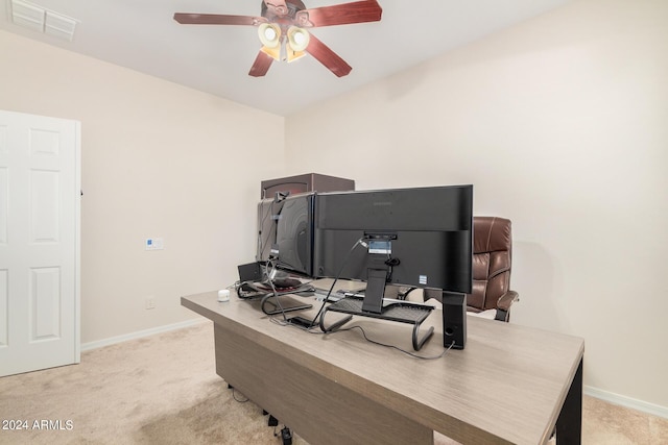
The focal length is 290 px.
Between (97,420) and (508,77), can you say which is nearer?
(97,420)

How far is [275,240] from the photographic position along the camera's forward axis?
1572 mm

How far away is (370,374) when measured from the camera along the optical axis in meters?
0.79

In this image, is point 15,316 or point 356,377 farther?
point 15,316

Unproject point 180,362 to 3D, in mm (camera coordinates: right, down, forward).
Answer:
(-1271, 1155, 2432)

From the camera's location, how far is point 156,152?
307 centimetres

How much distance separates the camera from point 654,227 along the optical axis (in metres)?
1.76

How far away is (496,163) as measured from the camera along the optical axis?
2.36m

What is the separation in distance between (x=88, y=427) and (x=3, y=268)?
1449 millimetres

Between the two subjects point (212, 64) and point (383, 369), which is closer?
point (383, 369)

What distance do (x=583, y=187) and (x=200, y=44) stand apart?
3.12 meters

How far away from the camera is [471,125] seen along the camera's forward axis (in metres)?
2.49

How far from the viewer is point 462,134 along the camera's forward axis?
99.9 inches

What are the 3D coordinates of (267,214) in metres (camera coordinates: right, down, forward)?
(-0.38, -0.05, 1.68)

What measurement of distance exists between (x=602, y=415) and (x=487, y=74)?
8.13ft

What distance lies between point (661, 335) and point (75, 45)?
15.5 feet

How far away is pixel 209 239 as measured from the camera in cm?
346

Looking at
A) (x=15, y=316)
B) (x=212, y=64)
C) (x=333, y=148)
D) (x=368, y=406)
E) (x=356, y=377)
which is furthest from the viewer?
(x=333, y=148)

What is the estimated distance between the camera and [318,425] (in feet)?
4.30

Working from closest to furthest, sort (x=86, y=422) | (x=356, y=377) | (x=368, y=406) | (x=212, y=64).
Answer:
(x=356, y=377) < (x=368, y=406) < (x=86, y=422) < (x=212, y=64)

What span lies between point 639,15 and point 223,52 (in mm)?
2967

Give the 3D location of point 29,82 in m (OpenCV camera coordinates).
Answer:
(-2.50, -1.15, 2.42)

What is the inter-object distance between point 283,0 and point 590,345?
113 inches
